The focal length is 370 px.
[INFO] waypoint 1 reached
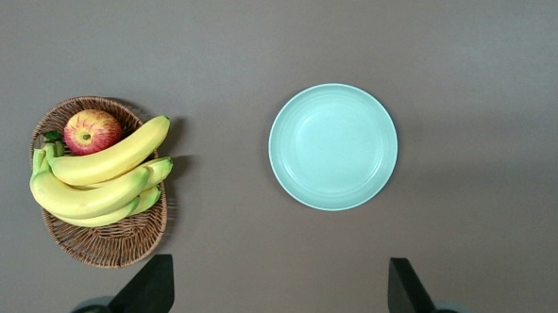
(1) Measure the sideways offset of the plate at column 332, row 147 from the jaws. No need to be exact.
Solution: 2 inches right.
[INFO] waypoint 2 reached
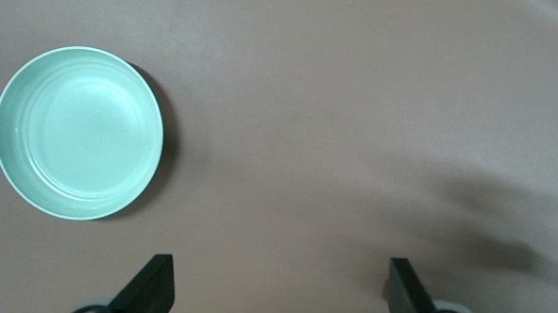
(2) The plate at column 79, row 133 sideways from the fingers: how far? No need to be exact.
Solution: 10 inches left.
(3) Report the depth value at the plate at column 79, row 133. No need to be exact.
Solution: 17 inches.
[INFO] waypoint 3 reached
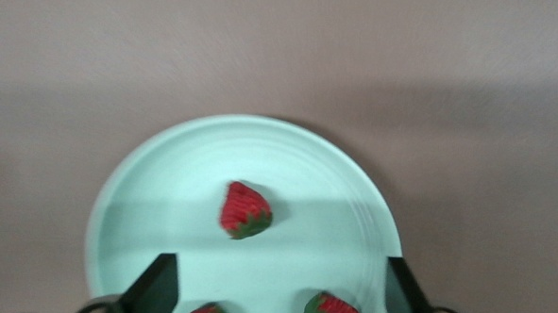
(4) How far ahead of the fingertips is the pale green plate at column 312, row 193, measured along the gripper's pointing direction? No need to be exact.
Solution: 3 inches.
